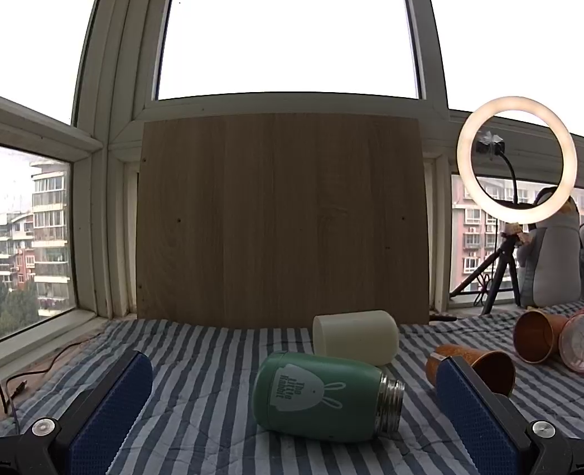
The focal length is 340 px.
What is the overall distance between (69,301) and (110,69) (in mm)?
508

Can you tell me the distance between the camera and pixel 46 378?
0.32 metres

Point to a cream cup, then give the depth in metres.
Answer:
[355,335], 0.386 metres

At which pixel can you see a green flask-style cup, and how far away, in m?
(322, 397), 0.249 m

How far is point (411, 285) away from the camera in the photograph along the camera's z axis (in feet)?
1.97

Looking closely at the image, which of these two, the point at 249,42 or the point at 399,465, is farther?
the point at 249,42

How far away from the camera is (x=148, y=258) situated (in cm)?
59.9

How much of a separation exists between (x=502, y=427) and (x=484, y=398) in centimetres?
1.3

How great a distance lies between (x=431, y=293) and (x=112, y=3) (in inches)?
39.30

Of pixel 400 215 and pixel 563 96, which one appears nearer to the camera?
pixel 400 215

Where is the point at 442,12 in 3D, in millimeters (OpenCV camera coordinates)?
(381, -583, 682)

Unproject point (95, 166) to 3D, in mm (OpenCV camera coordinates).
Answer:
(-409, -152, 622)

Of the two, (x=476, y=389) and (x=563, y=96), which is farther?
(x=563, y=96)

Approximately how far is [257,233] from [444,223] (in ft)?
1.29

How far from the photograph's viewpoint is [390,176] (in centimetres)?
61.6

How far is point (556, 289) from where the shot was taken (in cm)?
59.7

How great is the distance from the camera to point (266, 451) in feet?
0.80

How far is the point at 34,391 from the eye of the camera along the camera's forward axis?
29.3 cm

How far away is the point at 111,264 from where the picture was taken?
0.66 meters
